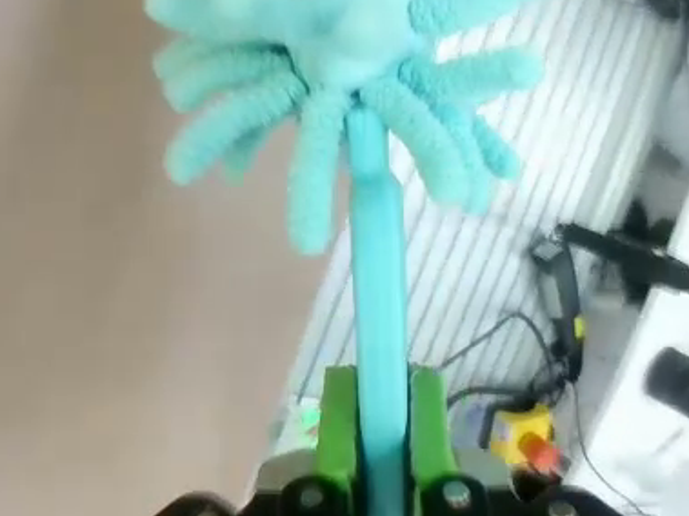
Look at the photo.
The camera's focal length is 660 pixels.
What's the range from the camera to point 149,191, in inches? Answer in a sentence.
In camera coordinates, point 149,191 has a depth of 16.9 in.
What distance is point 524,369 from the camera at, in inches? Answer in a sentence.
Point 524,369 is at a depth of 33.9 in.
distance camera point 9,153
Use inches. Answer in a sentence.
Point 9,153 is at a depth of 14.8 in.
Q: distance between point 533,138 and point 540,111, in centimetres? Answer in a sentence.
The distance from point 533,138 to point 540,111 is 3.4 cm.
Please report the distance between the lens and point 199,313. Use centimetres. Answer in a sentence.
Point 199,313 sits 47.5 cm from the camera.
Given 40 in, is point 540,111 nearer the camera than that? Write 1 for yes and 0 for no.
1
